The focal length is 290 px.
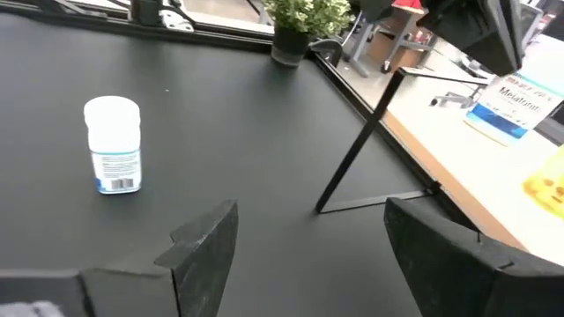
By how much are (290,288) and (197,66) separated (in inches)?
16.02

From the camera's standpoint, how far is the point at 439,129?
0.791ft

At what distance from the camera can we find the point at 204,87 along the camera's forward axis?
0.460m

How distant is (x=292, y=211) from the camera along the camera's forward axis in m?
0.325

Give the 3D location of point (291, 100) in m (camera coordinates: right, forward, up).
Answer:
(0.014, 0.512, 0.106)

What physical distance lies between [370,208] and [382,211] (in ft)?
0.057

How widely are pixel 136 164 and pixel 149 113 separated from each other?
0.450 ft

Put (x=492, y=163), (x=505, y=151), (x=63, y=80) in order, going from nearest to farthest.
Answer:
(x=492, y=163), (x=505, y=151), (x=63, y=80)

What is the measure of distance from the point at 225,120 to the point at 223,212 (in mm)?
340

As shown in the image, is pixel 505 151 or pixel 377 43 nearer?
pixel 505 151

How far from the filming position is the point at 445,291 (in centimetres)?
7.2

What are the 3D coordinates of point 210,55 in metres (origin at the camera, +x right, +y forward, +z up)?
(-0.142, 0.550, 0.203)

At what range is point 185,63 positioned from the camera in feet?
1.640

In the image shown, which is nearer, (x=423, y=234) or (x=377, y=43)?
(x=423, y=234)

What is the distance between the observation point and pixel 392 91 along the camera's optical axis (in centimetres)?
23.2

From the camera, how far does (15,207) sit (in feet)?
0.785

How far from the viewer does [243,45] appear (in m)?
0.613
